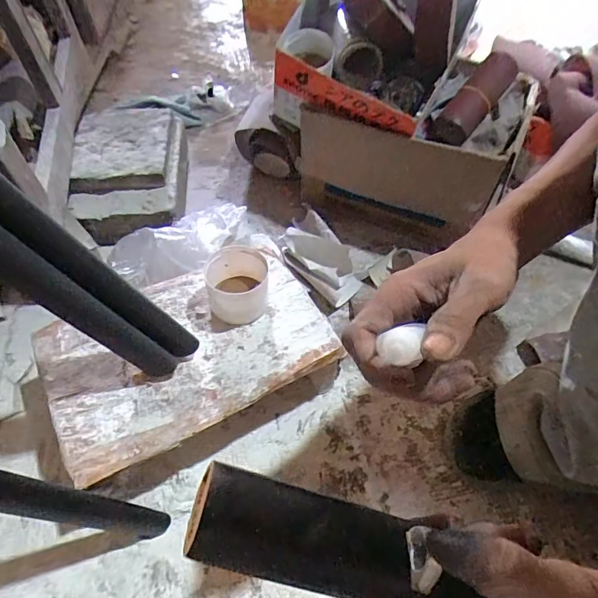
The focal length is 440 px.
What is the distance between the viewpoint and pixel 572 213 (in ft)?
1.06

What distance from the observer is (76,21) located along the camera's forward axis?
0.75m

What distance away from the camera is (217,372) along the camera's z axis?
1.432 feet

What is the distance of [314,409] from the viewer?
20.15 inches

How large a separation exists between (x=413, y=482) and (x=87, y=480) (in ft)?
1.04

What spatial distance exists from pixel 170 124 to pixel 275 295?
0.39 metres

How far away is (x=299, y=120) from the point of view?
645 millimetres

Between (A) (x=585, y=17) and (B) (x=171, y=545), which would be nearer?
(B) (x=171, y=545)

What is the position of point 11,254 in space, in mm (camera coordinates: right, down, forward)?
(-197, -31, 305)

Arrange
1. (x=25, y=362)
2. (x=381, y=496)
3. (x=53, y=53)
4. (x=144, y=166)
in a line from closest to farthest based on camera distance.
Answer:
(x=381, y=496)
(x=25, y=362)
(x=144, y=166)
(x=53, y=53)

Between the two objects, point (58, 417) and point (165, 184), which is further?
point (165, 184)

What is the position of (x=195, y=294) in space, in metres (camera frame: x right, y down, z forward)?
(-0.115, -0.005, 0.493)

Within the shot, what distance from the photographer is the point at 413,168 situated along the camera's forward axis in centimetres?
58.3

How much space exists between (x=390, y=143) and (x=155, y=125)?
363mm

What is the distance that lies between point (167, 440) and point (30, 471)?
18.8 cm

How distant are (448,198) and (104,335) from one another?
45.7 centimetres

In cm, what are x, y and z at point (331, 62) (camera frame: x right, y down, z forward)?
(4.1, -30.3, 56.9)

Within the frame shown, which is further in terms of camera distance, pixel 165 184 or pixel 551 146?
pixel 551 146

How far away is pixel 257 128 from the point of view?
72.6 cm

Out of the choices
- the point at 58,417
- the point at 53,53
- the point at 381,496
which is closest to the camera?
the point at 58,417

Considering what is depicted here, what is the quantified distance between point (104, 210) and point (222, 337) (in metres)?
0.30

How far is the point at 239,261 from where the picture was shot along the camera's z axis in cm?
48.7

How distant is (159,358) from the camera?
1.348 ft
